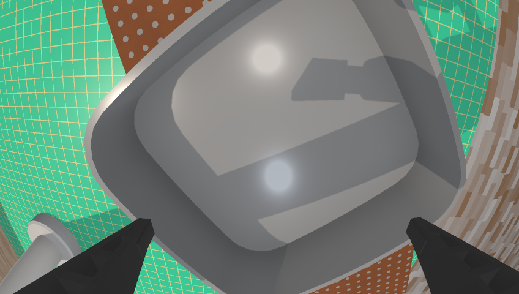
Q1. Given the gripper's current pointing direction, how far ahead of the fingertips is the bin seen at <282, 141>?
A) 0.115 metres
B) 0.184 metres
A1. A

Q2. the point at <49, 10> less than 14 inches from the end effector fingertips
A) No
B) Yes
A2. B

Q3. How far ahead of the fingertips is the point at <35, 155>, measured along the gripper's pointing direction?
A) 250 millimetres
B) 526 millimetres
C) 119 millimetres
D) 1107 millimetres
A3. C

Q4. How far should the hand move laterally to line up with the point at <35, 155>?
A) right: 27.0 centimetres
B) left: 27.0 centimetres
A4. B

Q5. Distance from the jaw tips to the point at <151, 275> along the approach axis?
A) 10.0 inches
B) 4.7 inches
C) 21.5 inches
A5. B

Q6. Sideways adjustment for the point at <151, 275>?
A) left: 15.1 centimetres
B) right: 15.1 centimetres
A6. A

